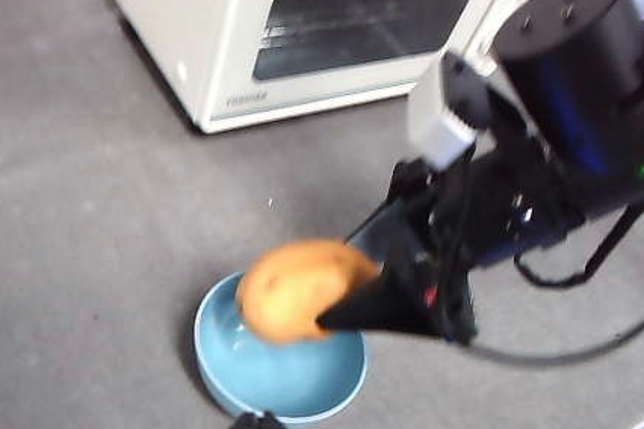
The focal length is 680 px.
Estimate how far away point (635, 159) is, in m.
0.330
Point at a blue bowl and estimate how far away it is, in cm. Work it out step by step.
Pixel: (303, 379)
Endpoints: (196, 324), (348, 401)
Apparent span = √((348 - 196)² + (401 - 324)²) = 170 px
Real span ≈ 11.5 cm
Depth = focal length × real span / apparent span = 680 × 11.5 / 170 = 46.0 cm
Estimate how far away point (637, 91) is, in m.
0.311
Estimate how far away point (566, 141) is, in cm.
33.0
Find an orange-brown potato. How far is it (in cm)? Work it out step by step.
Pixel: (297, 280)
Endpoints: (261, 336), (337, 241)
Apparent span = √((337 - 261)² + (336 - 241)²) = 122 px
Real span ≈ 7.9 cm
Depth = focal length × real span / apparent span = 680 × 7.9 / 122 = 44.0 cm
